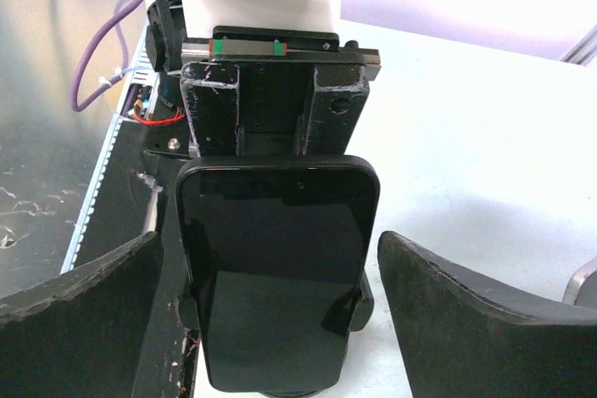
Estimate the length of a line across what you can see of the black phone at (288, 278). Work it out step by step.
Physical size: about 7.0 cm
Opposite edges: (192, 286), (363, 273)
Apparent size = sqrt((363 - 192)^2 + (286 - 273)^2) = 171 px
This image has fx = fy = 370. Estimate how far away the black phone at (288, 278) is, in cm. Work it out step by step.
Depth = focal length * physical size / apparent size = 370 * 7.0 / 171 = 15.1 cm
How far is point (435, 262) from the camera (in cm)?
10.4
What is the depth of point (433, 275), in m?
0.10
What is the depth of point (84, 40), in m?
0.53
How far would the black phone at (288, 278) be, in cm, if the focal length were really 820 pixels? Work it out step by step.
Depth = focal length * physical size / apparent size = 820 * 7.0 / 171 = 33.6 cm
